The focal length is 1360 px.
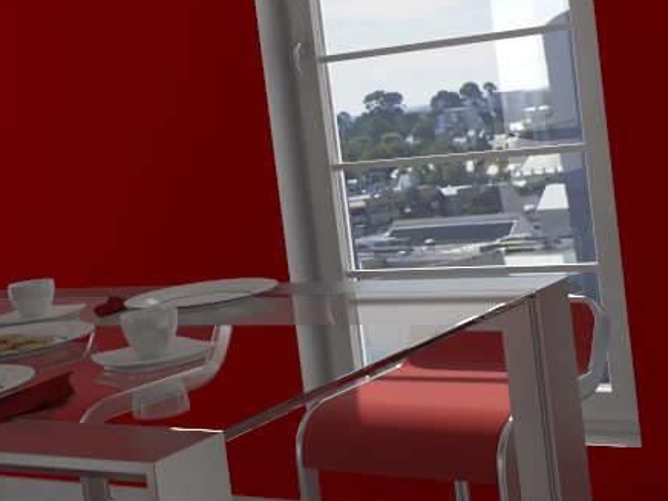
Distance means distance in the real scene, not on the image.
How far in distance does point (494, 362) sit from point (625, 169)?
1002mm

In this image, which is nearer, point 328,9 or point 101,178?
point 328,9

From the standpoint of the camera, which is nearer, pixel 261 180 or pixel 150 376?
pixel 150 376

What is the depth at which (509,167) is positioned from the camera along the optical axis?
358cm

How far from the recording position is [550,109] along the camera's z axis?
3484 millimetres

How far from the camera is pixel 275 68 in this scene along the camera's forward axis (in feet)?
12.6

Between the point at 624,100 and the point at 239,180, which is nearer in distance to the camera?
the point at 624,100

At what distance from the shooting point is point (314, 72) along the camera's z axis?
12.6 ft

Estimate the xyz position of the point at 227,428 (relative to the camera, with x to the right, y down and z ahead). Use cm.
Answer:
(-9, 15, 116)

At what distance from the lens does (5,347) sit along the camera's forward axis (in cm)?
164

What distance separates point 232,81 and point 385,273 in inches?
27.6

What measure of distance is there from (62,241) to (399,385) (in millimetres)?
2208

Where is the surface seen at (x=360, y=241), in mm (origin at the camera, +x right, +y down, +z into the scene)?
(76, -27, 3874)

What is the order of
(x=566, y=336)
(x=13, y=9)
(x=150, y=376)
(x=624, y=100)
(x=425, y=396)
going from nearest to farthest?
(x=150, y=376) < (x=566, y=336) < (x=425, y=396) < (x=624, y=100) < (x=13, y=9)

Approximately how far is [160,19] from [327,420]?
2.01 m

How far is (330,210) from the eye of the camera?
12.8 feet

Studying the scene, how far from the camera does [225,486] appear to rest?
1149 mm

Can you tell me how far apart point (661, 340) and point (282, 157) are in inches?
47.2

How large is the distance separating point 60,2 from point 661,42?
1.93 meters

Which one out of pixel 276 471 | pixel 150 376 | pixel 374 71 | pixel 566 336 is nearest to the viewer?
pixel 150 376

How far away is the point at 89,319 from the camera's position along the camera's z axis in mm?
1860

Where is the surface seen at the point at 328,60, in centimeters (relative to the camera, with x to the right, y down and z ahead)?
(-2, -54, 382)

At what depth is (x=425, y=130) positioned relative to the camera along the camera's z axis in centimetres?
370
